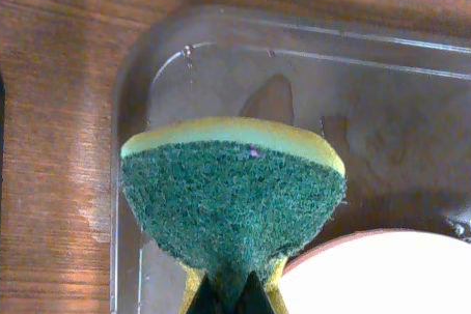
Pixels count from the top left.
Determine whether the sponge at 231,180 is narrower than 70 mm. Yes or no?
yes

